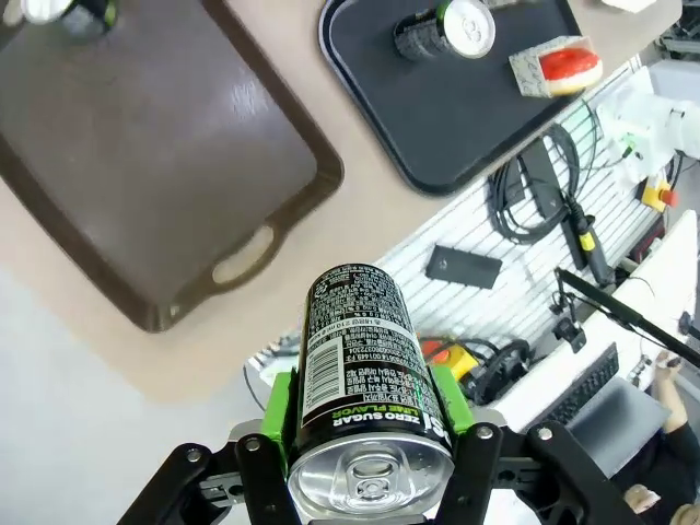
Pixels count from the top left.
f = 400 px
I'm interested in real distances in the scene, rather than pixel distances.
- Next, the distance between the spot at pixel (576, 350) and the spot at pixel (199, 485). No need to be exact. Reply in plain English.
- The spot at pixel (576, 350) and the spot at pixel (199, 485) are 938 mm apart.
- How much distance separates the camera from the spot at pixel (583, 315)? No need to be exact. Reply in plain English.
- The camera depth at the spot at pixel (583, 315) is 818 mm.
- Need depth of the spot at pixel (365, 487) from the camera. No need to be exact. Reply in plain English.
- In camera coordinates, the spot at pixel (365, 487) has a depth of 102 mm.
